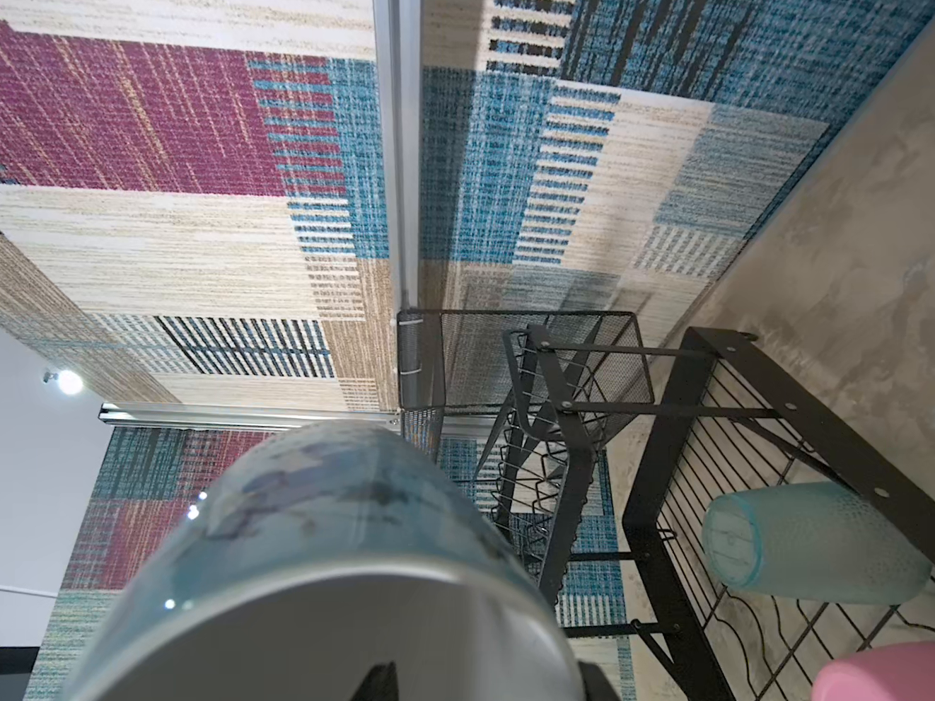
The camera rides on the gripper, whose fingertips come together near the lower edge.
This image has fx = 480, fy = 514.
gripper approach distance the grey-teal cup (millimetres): 175
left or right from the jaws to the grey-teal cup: right
